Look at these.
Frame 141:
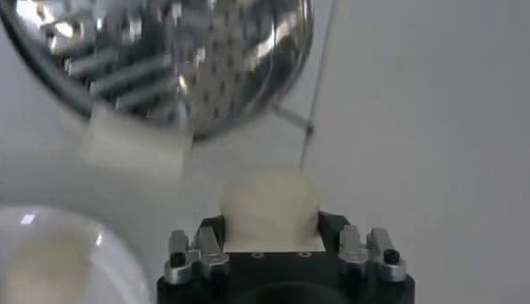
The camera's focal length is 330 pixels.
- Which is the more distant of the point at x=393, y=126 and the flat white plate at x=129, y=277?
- The point at x=393, y=126
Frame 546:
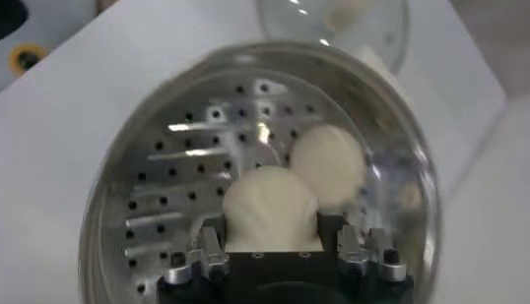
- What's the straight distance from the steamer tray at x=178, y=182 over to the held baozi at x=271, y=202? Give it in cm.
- 9.0 centimeters
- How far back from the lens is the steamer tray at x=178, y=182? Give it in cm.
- 27.6 centimeters
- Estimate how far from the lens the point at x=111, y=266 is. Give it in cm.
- 24.6 centimeters
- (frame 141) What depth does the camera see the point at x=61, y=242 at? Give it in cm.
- 39.6 centimeters
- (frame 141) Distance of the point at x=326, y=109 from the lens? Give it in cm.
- 59.6 centimeters
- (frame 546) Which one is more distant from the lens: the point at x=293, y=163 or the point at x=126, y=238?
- The point at x=293, y=163
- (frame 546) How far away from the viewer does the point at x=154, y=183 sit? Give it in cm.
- 26.8 centimeters
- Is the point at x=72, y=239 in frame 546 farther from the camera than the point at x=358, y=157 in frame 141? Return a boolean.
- False
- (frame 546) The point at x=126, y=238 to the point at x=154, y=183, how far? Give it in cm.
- 4.9 centimeters
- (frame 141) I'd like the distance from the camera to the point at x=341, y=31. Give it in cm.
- 61.9 centimeters
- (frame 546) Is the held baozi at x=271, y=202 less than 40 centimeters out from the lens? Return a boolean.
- True
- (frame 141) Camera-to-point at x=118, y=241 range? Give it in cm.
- 42.7 centimeters
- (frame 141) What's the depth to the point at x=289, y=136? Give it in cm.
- 59.2 centimeters
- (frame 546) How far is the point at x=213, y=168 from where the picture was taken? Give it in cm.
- 28.9 centimeters
